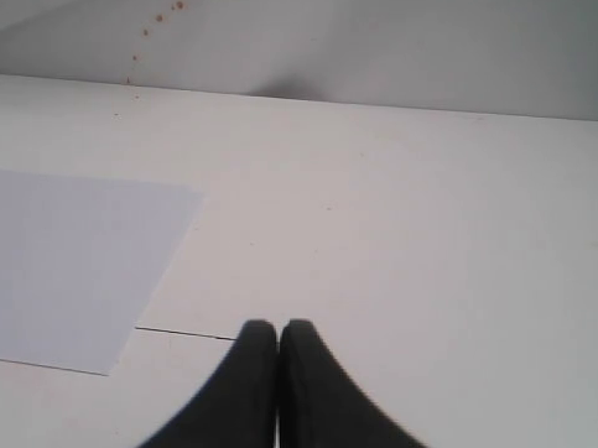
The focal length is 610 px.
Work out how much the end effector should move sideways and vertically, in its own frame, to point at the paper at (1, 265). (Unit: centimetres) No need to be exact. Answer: Left by 18 cm and down by 10 cm.
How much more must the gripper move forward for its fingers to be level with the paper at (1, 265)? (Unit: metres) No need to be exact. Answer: About 0.29 m.
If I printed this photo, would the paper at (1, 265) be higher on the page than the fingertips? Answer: Yes.
